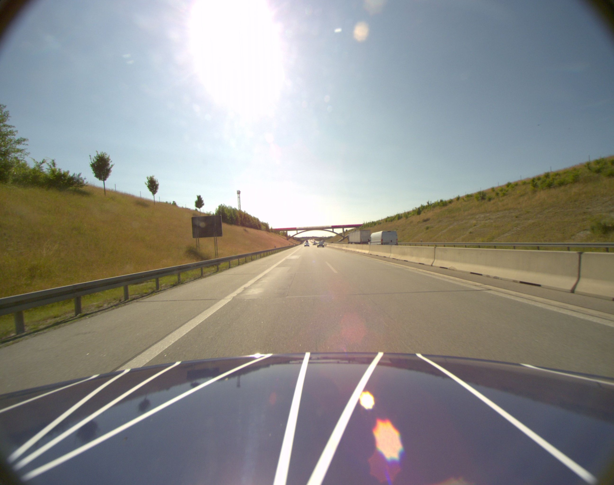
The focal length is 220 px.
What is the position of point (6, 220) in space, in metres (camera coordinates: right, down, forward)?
(-16.10, -1.29, 11.51)

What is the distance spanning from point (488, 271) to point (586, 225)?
2438 cm

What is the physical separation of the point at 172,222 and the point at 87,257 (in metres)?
19.0

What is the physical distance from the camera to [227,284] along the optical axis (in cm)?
901

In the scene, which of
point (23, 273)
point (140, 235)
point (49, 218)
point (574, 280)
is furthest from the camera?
point (140, 235)

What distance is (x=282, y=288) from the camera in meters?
7.88

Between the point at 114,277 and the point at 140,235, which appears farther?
the point at 140,235

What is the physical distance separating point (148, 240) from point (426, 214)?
71.5 metres

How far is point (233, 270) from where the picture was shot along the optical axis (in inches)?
543

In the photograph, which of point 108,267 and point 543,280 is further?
point 108,267

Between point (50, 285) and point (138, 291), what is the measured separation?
2926 mm

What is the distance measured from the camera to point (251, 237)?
192ft

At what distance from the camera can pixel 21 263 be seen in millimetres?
9127

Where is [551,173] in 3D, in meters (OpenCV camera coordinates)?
(42.13, -12.31, 37.37)

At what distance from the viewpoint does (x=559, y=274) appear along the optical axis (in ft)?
18.6

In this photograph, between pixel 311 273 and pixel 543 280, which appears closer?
pixel 543 280

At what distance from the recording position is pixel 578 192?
2679 centimetres

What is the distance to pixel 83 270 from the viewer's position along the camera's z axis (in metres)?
10.7

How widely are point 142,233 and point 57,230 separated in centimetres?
681

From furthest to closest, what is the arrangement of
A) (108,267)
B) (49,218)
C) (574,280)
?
(49,218), (108,267), (574,280)

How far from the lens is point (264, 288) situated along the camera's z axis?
7.86 metres

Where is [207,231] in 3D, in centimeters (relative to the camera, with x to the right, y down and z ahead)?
(-1134, -146, 2420)

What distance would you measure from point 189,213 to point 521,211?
58.3 meters
